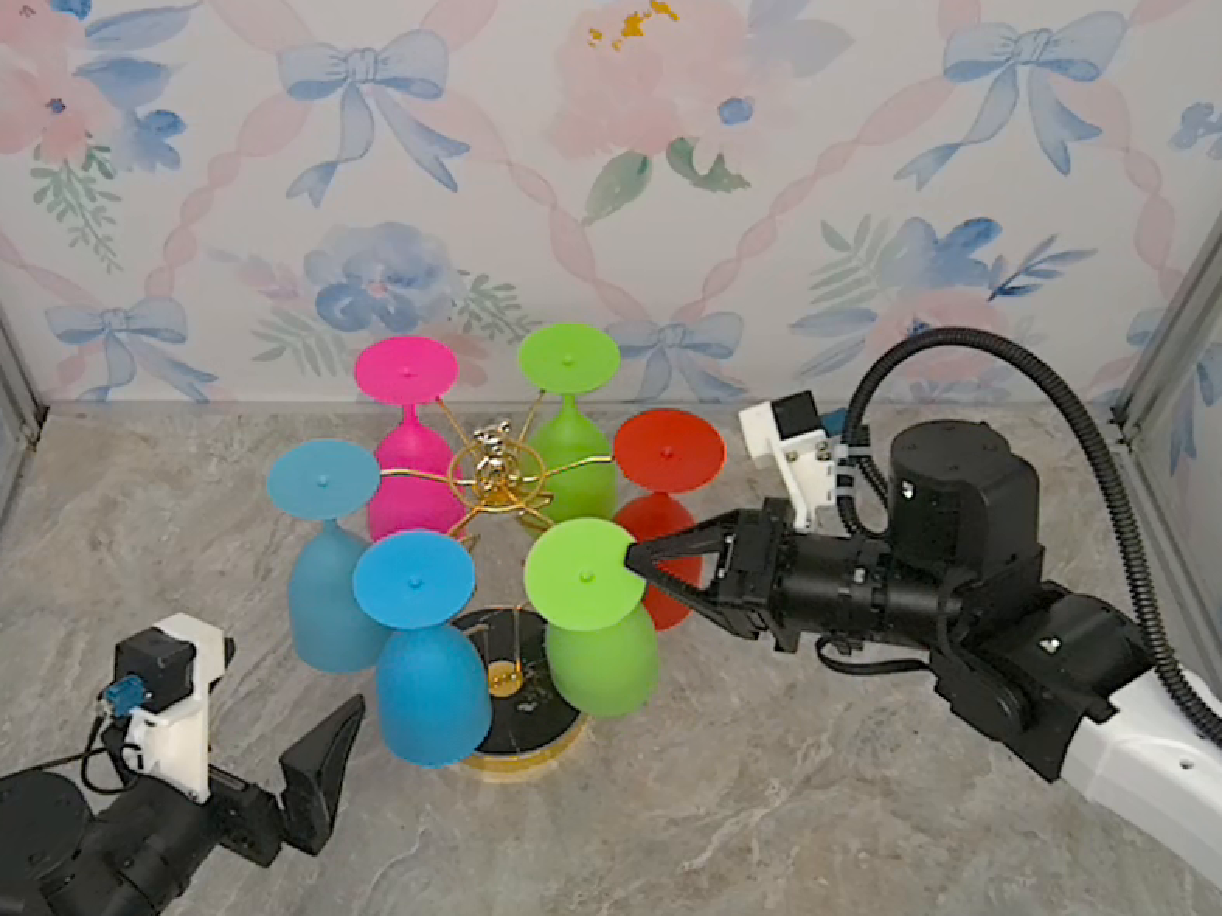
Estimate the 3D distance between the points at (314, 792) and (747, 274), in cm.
74.7
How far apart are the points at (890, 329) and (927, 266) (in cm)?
8.1
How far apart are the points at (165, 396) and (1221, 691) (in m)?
1.08
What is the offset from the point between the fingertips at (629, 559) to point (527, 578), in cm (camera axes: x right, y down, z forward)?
-6.3, 1.2, 0.6
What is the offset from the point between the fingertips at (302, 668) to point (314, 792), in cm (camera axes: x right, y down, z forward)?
2.1, 5.5, -8.1
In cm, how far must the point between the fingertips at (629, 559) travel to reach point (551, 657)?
12.6
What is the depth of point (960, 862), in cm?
92.5
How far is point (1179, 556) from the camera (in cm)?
117.4
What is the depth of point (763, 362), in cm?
123.9
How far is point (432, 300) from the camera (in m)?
1.17
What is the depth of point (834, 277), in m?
1.15
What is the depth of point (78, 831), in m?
0.51
